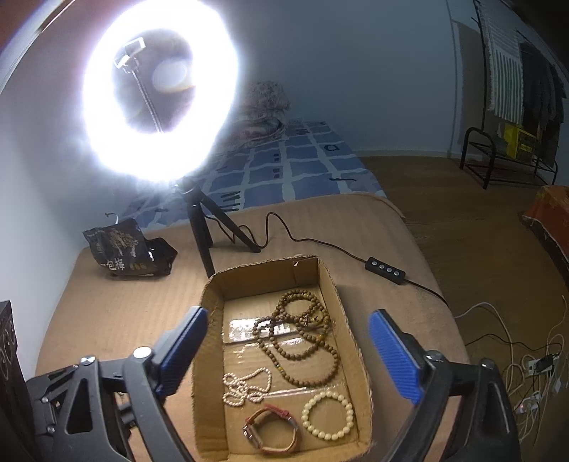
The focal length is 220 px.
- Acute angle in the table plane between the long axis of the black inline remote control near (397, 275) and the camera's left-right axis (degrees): 41
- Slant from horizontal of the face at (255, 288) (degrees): 81
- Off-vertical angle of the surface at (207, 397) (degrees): 12
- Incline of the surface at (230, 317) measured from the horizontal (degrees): 2
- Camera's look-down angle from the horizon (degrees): 38
